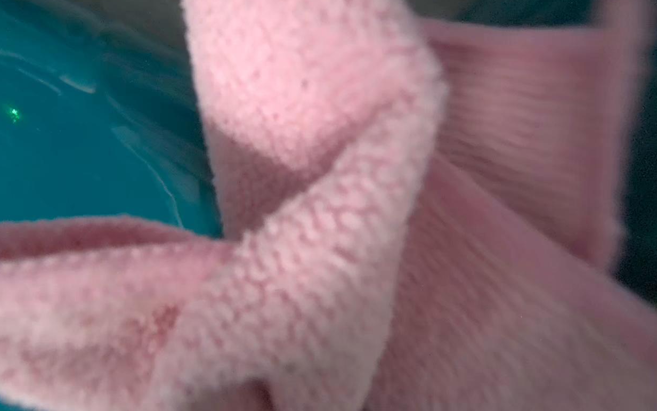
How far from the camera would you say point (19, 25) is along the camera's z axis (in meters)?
0.10

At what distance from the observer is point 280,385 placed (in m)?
0.06

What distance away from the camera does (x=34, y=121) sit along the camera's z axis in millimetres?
104

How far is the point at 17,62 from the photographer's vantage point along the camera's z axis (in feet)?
0.33
